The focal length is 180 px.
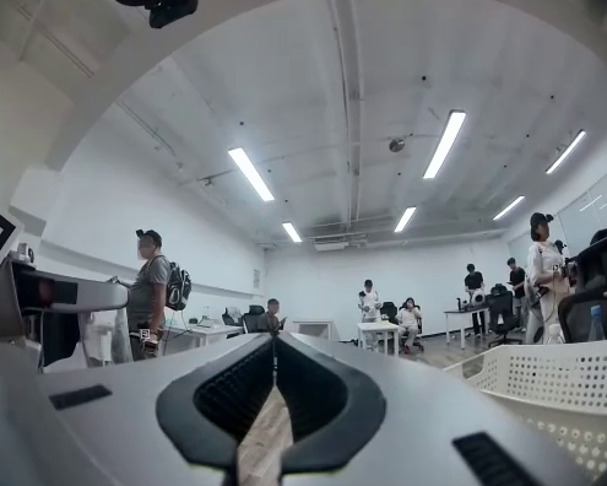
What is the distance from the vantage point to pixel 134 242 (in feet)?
6.190

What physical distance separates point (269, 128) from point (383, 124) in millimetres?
1738

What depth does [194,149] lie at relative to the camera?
2.357m

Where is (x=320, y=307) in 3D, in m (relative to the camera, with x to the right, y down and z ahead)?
(0.534, 1.905, 5.379)

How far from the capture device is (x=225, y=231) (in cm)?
406.5

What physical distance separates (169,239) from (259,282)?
11.129ft

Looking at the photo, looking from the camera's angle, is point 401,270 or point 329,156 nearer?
point 329,156

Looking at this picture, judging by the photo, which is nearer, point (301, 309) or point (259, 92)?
point (259, 92)

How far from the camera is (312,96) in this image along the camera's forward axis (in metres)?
1.970

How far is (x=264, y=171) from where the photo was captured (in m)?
3.142

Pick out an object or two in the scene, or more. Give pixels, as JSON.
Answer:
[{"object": "basket", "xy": [564, 388]}]

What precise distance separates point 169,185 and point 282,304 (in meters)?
4.564

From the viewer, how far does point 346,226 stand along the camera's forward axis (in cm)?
526.3

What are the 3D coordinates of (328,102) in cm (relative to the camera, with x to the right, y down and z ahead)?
(36.2, -179.1, 206.7)

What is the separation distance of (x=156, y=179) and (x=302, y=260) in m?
4.556

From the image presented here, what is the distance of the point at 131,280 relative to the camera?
1832mm

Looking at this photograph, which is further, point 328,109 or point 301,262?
point 301,262

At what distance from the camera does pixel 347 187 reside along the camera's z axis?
3.780 m
